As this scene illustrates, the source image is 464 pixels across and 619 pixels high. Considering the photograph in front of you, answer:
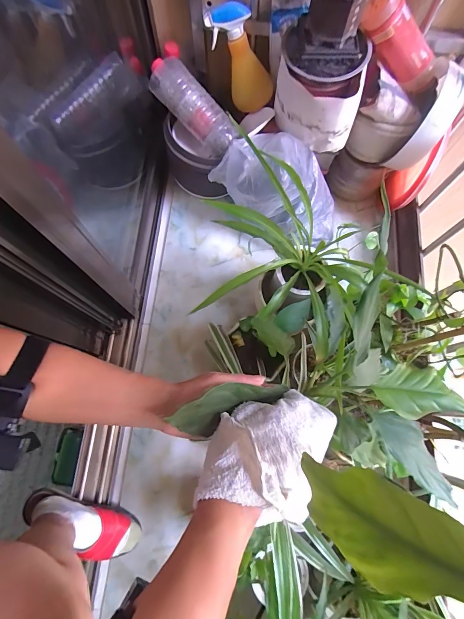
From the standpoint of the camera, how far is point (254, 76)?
0.715 meters

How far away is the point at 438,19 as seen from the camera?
24.09 inches

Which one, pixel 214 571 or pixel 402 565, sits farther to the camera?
pixel 214 571

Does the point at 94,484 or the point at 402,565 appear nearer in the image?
the point at 402,565

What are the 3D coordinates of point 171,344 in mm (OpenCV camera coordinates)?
(-152, 88, 803)

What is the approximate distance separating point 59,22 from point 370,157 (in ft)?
2.372

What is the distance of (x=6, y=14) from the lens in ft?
2.022

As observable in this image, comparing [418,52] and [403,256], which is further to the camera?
[403,256]

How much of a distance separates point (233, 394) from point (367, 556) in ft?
0.673

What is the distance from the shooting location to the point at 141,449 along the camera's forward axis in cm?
72.2

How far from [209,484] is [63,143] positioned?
737mm

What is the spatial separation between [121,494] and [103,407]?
499 millimetres

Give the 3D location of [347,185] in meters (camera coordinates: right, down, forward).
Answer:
(0.312, -0.334, 0.865)

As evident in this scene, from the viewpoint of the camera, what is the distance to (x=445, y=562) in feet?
0.455

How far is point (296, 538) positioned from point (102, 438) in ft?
1.453

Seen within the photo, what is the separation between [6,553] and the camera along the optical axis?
0.330 metres

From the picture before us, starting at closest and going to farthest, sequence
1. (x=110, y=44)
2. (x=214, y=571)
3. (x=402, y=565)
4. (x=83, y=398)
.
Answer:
(x=402, y=565) < (x=214, y=571) < (x=83, y=398) < (x=110, y=44)

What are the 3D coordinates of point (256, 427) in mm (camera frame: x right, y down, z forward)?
(25, 120, 326)

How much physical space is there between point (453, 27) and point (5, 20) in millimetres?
875

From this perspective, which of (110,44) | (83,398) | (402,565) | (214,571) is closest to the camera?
(402,565)

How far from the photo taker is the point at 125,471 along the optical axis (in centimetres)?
70.5

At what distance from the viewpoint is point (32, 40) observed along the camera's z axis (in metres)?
0.663

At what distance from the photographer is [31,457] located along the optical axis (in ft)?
3.609
